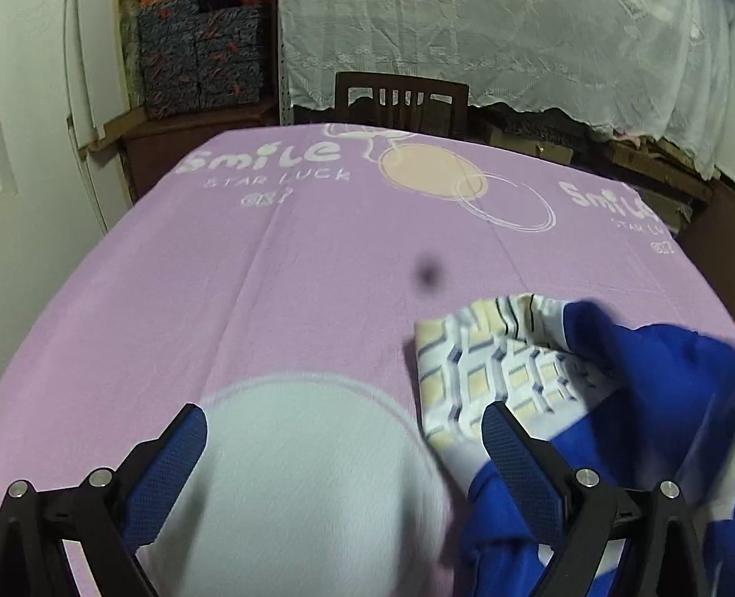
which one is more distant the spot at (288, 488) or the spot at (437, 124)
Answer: The spot at (437, 124).
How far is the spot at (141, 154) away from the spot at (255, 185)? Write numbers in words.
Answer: One hundred four centimetres.
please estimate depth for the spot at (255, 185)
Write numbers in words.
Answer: Forty centimetres.
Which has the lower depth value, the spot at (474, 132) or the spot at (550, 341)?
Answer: The spot at (550, 341).
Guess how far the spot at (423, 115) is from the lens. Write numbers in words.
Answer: Eighty-seven centimetres.
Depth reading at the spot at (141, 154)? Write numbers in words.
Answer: One hundred two centimetres.
